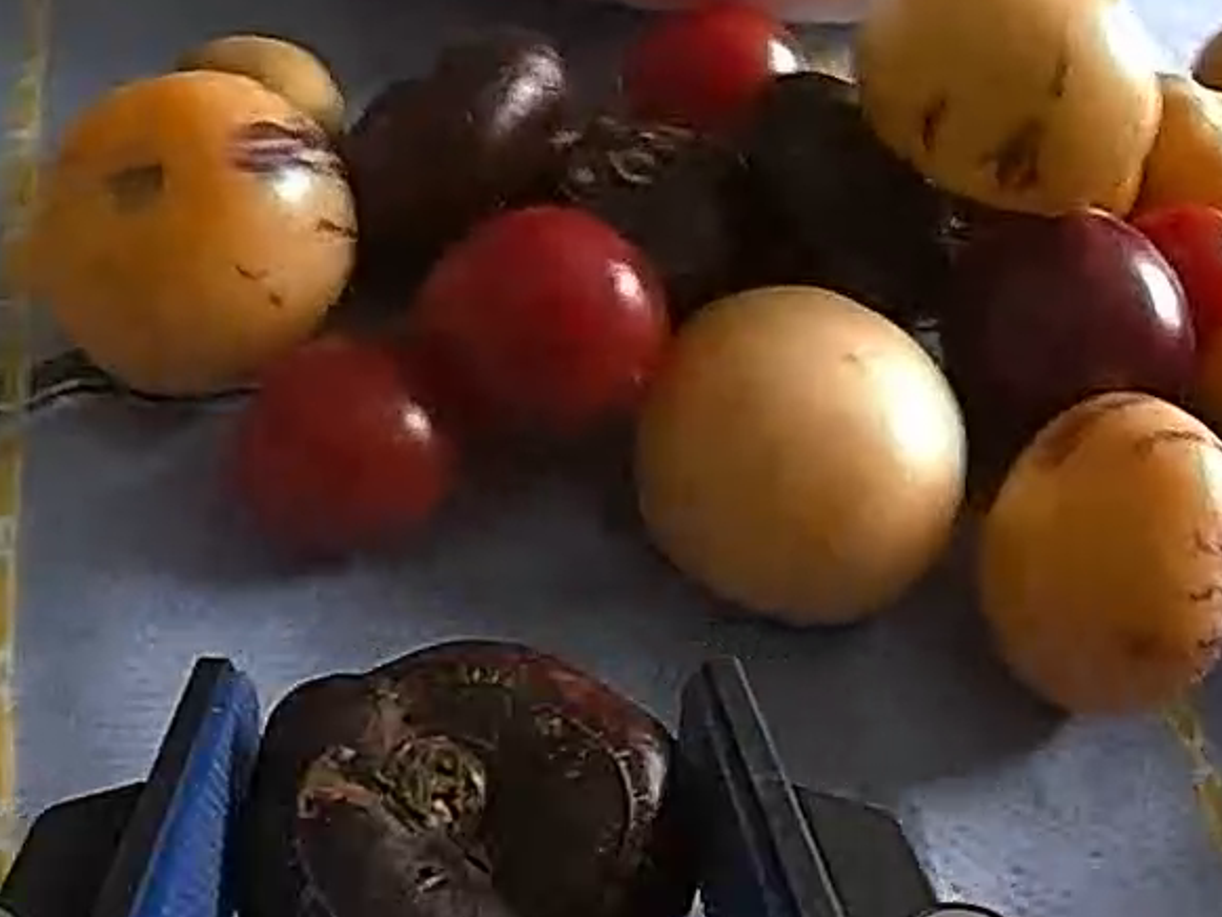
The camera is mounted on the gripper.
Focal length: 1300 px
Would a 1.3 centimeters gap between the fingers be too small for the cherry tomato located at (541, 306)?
Yes.
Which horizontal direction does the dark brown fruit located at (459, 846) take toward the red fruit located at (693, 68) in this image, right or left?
Right.
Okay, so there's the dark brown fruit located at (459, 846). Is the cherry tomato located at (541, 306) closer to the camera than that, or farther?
Farther.
